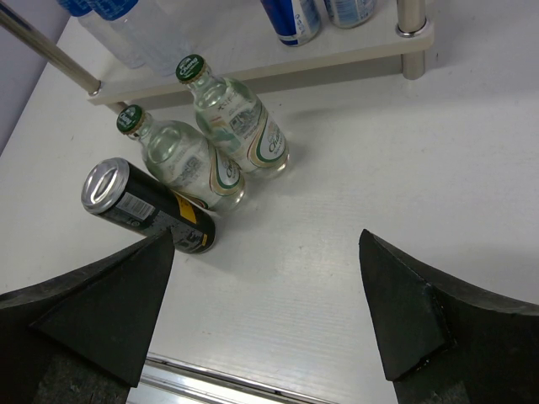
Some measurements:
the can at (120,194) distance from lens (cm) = 28.0
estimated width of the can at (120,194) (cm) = 5.2
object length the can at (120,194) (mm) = 146
